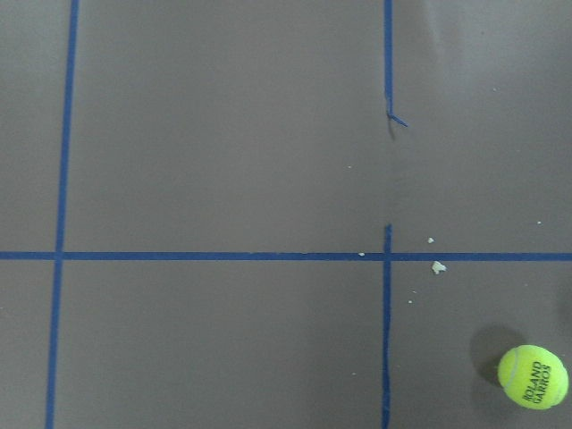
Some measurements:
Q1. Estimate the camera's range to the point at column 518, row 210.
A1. 49.5 centimetres

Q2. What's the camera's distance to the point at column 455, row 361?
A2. 48.6 centimetres

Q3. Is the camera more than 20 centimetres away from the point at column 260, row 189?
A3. yes

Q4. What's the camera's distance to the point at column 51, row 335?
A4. 48.6 centimetres

